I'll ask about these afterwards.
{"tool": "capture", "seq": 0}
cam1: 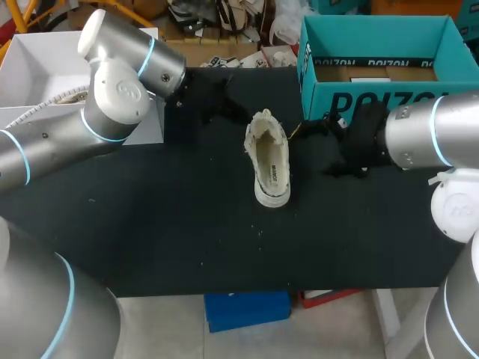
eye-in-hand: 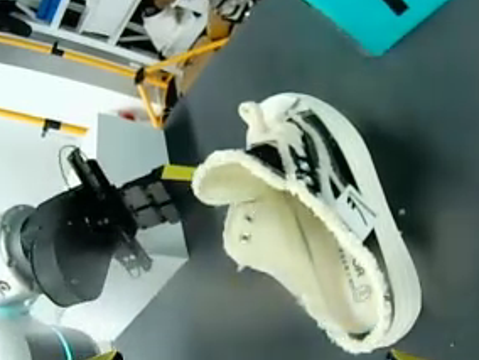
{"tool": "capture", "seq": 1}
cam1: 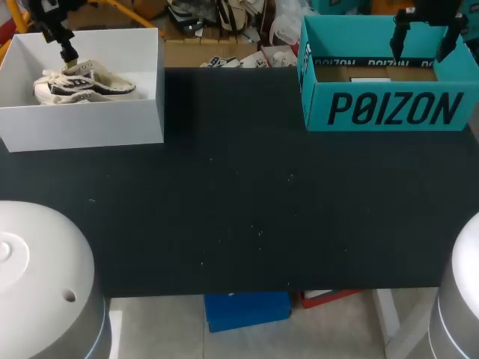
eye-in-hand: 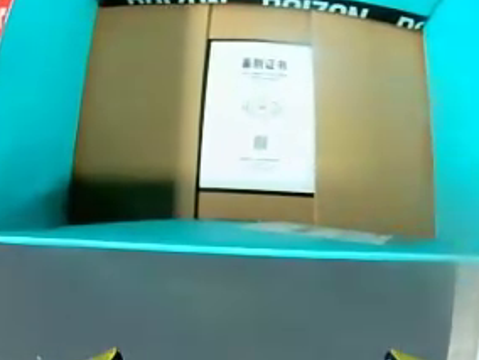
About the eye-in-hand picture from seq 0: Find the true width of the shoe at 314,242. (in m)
0.126 metres.
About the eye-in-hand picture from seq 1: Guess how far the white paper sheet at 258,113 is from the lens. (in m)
0.350 metres.
